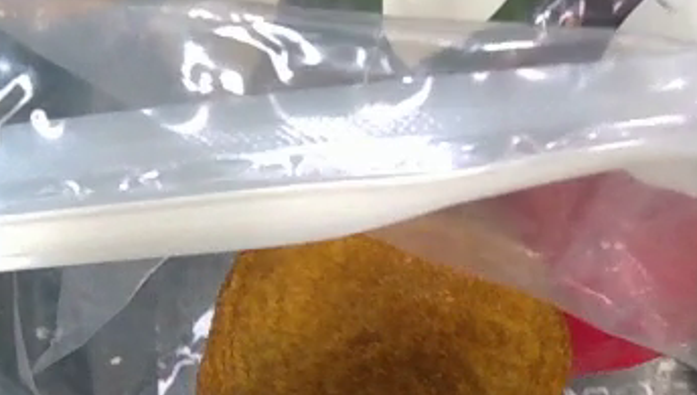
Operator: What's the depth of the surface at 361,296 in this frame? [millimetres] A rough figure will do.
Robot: 113
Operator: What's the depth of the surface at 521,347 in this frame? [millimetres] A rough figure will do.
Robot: 113
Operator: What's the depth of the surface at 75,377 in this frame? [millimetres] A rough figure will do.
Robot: 260
